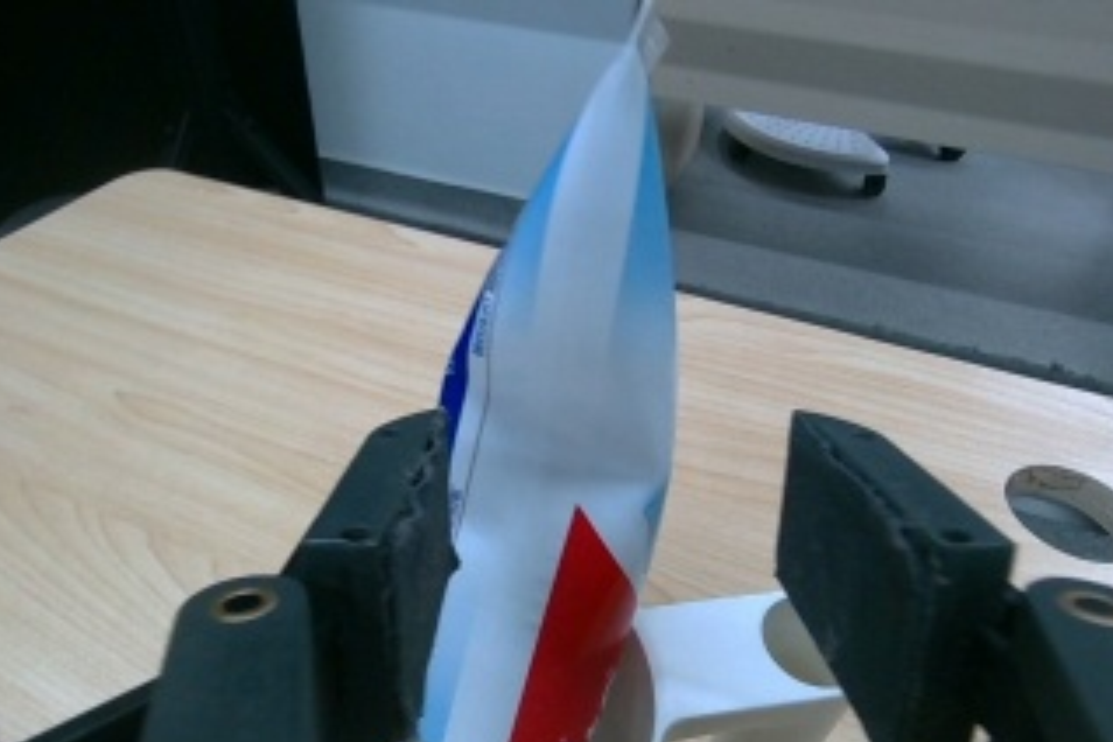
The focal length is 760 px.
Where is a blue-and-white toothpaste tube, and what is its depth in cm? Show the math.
Location: (561, 379)
Edges: (452, 418), (670, 455)
Span in the image = sqrt((670 - 452)^2 + (455 - 418)^2) = 221 px
Physical span: about 2.9 cm
Depth = focal length * physical span / span in the image = 760 * 2.9 / 221 = 10.0 cm
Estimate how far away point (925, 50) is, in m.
1.218
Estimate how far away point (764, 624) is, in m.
0.143
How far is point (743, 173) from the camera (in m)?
1.932
